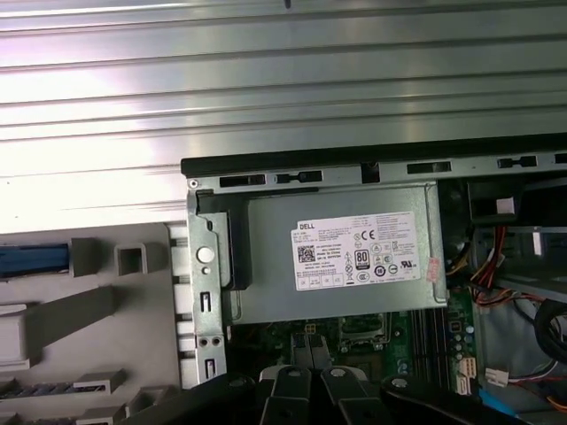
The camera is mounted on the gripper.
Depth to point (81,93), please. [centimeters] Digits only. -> 37.7
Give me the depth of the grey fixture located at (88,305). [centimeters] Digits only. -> 31.6
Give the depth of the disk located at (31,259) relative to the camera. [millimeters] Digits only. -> 280
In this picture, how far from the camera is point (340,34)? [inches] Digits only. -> 15.1
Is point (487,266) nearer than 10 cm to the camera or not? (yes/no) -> no
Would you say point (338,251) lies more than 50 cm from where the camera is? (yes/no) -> no
